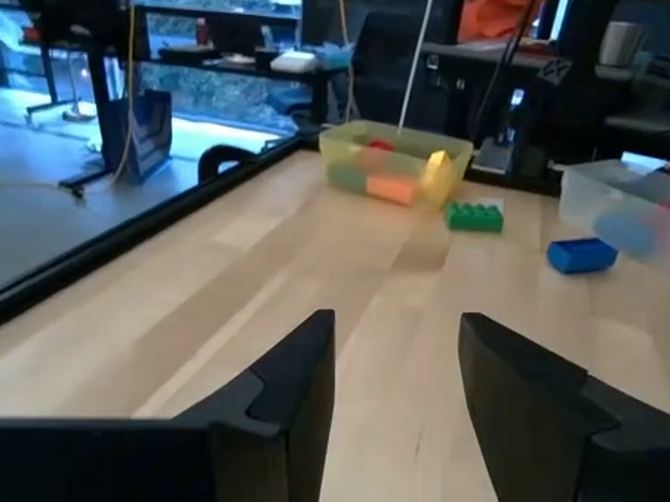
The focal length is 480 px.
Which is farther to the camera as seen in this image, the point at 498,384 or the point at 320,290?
the point at 320,290

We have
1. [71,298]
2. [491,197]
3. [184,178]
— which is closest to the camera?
[71,298]

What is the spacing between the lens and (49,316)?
377 millimetres

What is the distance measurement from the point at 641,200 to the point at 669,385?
241 mm

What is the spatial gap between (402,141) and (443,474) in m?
0.533

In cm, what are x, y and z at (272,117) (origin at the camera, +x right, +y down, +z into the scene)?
(-46.9, -99.3, 358.1)

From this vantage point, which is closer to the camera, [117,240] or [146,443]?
[146,443]

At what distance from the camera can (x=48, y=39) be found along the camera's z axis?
2265 mm

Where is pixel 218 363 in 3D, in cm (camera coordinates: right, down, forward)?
(-8.3, 8.1, 34.3)

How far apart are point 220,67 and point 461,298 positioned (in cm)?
194.2

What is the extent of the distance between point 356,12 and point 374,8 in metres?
0.118

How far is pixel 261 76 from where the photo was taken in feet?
6.702

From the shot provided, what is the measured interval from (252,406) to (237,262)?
1.347ft

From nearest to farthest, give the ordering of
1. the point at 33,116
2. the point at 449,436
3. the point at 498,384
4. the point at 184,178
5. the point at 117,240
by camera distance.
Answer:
the point at 498,384 → the point at 449,436 → the point at 117,240 → the point at 184,178 → the point at 33,116

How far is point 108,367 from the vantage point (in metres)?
0.332

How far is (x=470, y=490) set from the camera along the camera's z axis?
26.5cm

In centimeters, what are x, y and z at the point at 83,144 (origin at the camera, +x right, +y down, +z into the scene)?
(-178.9, -75.9, 342.3)

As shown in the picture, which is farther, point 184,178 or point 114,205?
point 184,178

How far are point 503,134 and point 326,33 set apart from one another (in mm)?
2670

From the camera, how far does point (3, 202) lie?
2.549 meters

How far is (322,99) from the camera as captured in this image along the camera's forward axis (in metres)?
2.365

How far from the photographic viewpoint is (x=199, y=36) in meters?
2.474

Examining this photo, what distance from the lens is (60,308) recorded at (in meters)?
0.385
